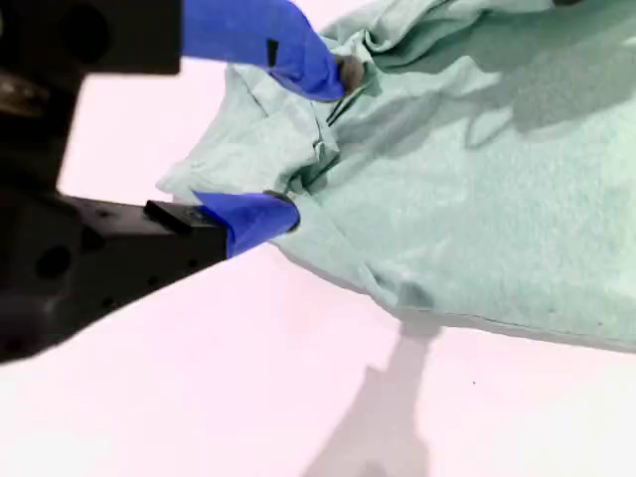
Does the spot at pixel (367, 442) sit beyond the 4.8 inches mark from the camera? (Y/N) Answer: Y
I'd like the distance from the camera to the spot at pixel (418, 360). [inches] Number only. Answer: 6.4
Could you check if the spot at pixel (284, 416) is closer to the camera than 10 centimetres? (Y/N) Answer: N
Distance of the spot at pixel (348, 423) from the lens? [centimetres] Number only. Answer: 16.8
